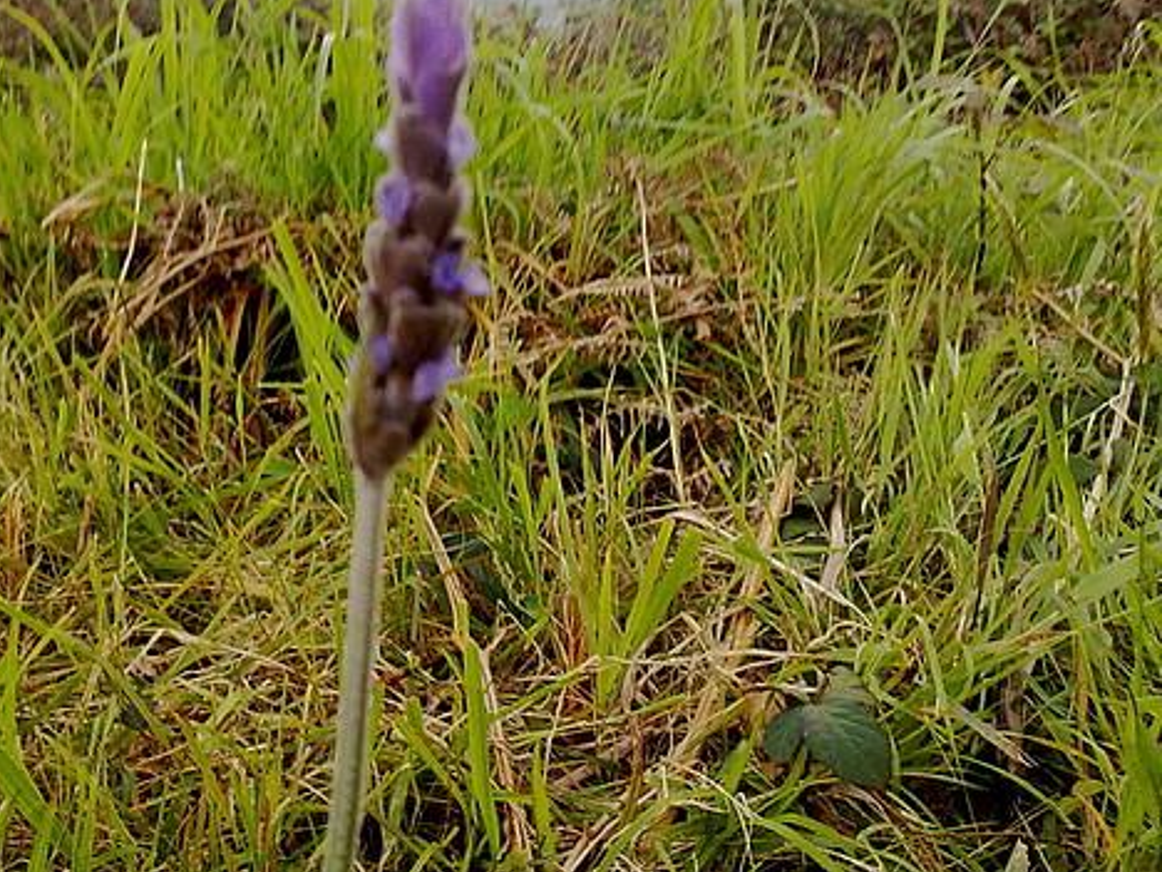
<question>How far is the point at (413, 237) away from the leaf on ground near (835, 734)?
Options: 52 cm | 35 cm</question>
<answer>35 cm</answer>
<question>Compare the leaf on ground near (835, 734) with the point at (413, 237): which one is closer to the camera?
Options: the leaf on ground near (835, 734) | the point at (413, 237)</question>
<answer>the point at (413, 237)</answer>
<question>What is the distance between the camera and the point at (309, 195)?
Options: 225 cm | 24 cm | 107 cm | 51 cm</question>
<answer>107 cm</answer>
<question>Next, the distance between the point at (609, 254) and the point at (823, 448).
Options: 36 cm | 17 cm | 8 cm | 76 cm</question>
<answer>17 cm</answer>
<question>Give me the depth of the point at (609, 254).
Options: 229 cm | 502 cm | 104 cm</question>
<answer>104 cm</answer>
